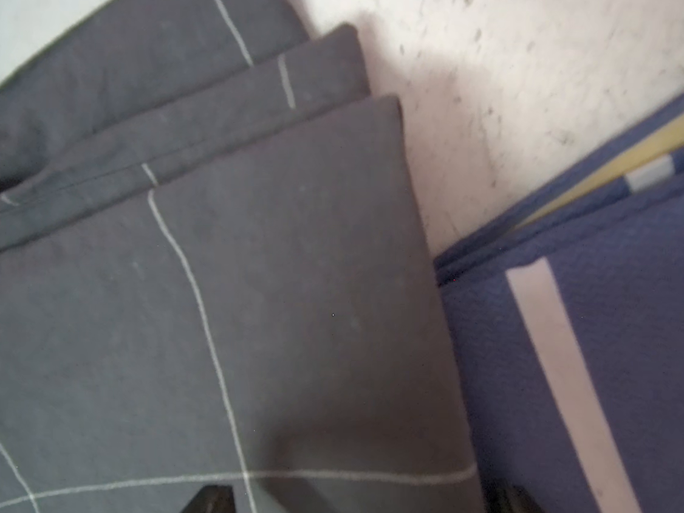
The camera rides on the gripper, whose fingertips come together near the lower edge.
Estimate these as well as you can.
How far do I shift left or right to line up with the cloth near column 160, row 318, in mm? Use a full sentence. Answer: Lining my fingers up with the cloth near column 160, row 318 takes a sideways move of 57 mm left.
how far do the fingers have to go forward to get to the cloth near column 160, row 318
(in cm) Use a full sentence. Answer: Projected onto the approach axis, the distance from the fingertips to the cloth near column 160, row 318 comes to 2.9 cm.
